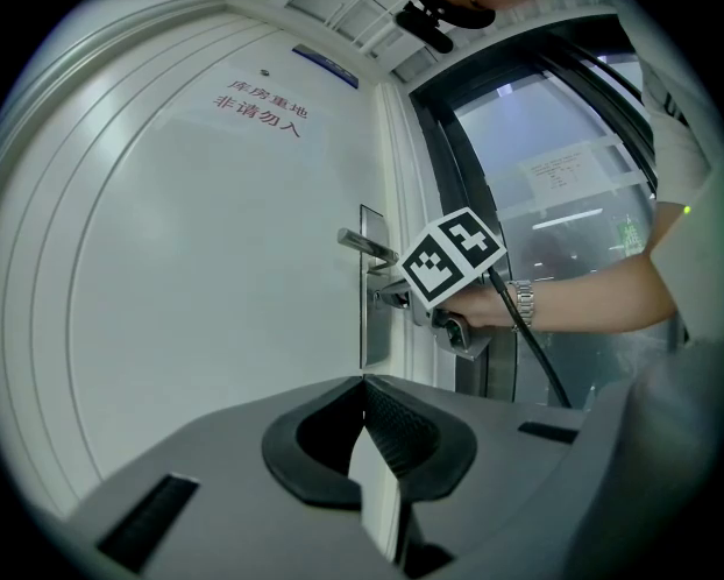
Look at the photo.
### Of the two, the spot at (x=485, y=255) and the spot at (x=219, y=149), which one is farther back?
The spot at (x=219, y=149).

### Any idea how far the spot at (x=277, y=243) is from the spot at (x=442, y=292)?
About 22.4 cm.

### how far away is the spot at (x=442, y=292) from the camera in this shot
About 16.1 cm.

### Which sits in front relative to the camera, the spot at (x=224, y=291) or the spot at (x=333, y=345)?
The spot at (x=224, y=291).

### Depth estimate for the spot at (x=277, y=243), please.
About 23.5 cm.

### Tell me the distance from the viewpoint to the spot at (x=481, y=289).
About 17.6 cm.

